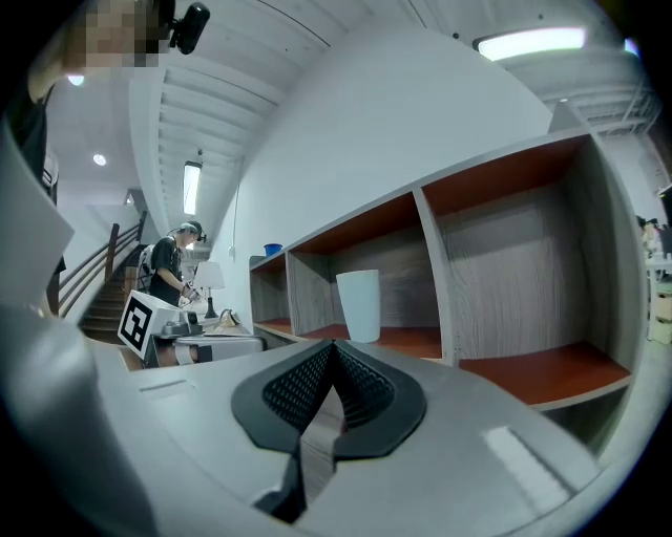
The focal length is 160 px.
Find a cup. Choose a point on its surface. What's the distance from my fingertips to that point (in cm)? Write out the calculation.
Where the fingertips would meet: pixel (326, 339), depth ~ 10.7 cm
Cup: pixel (360, 285), depth ~ 25.5 cm
Ahead = object depth - fingertip depth = 25.5 - 10.7 = 14.8 cm
Right of the fingertips ~ 4.6 cm
Down from the fingertips ~ -1.9 cm
Straight-line distance = sqrt(ahead**2 + right**2 + down**2) = sqrt(14.8**2 + 4.6**2 + (-1.9)**2) = 15.6 cm
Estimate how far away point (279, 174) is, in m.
0.761
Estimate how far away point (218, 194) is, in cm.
210.1
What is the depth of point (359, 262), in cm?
38.8
